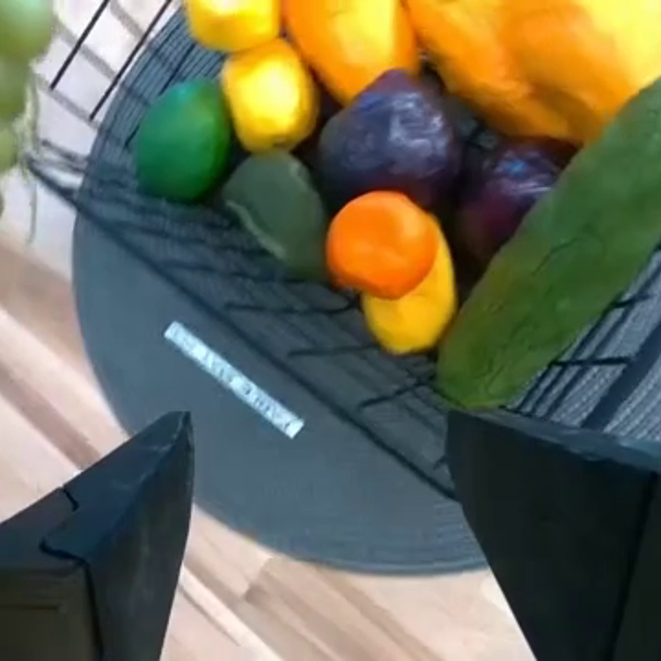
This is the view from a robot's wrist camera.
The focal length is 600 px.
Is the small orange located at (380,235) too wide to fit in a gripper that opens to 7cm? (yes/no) No
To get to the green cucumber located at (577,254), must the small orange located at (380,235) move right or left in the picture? right
